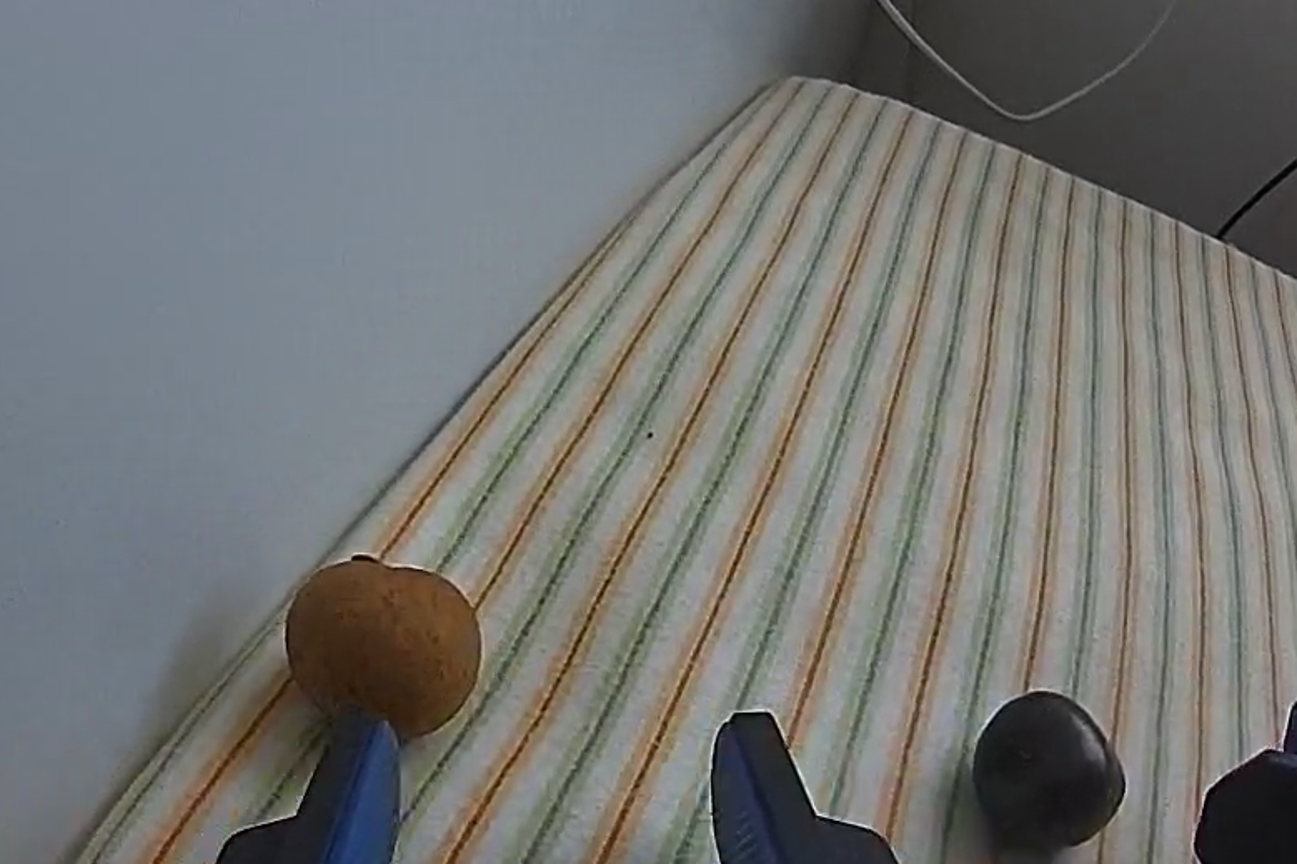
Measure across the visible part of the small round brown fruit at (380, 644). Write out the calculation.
True size ≈ 2.8 cm
Edge pixels: (285, 611), (479, 678)
Size in pixels = √((479 − 285)² + (678 − 611)²) = 205 px
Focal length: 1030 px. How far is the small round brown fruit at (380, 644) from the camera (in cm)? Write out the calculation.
Depth = focal length × true size ÷ size in pixels = 1030 × 2.8 ÷ 205 = 14.1 cm
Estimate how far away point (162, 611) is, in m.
0.128
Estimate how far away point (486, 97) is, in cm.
15.2
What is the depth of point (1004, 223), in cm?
25.5
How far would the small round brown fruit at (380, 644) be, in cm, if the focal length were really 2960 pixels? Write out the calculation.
Depth = focal length × true size ÷ size in pixels = 2960 × 2.8 ÷ 205 = 40.4 cm
